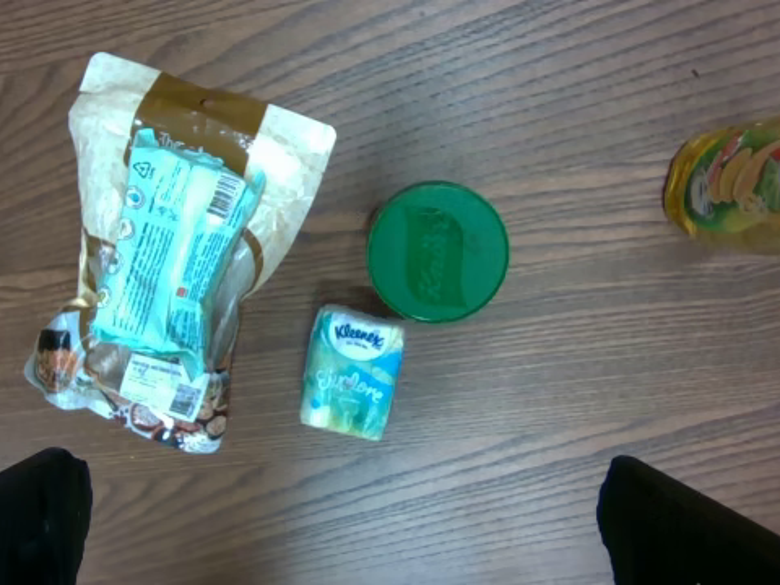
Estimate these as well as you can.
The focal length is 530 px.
If crop_x is updated from the green lid's center x to the yellow-liquid bottle at (761,186)'s center x, does the crop move toward the left or right?
Right.
If you rotated the image a full 360 degrees, which side of the green lid would the yellow-liquid bottle at (761,186) be on, left or right?
Right.
